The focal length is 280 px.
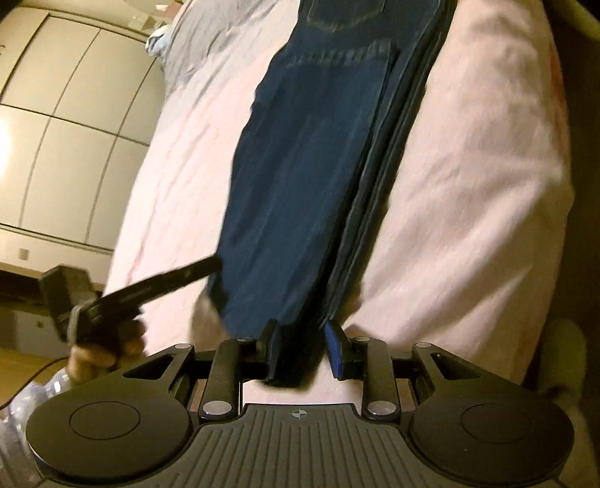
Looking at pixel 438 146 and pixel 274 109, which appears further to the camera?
pixel 274 109

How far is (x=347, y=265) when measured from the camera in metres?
0.173

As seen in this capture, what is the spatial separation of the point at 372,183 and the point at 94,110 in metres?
2.220

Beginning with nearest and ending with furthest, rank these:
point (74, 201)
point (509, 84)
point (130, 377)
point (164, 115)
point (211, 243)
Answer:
1. point (130, 377)
2. point (509, 84)
3. point (211, 243)
4. point (164, 115)
5. point (74, 201)

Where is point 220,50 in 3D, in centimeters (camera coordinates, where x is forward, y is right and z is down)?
(63.1, -23.8, -61.7)

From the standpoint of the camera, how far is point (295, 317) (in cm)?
19.0

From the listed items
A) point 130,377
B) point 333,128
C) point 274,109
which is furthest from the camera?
point 274,109

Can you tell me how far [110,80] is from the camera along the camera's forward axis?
4.567 ft

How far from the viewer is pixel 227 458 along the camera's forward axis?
1.65 inches

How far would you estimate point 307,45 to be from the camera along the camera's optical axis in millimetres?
254

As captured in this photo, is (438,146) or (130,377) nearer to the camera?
(130,377)

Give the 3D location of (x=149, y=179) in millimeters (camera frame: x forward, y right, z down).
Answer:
(801, -501, -263)

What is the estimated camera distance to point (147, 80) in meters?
1.581

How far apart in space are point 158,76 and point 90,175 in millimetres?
923

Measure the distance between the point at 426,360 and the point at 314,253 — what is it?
122mm

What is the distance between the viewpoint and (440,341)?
0.425ft

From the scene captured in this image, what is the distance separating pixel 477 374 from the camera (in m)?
0.064

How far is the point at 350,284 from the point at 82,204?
2096 mm

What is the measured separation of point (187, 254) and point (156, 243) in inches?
7.99

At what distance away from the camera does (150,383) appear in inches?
2.41

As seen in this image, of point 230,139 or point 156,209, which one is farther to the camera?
point 156,209

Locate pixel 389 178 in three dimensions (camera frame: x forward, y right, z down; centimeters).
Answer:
(16.4, 5.6, -5.1)

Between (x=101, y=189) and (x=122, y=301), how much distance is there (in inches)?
75.63
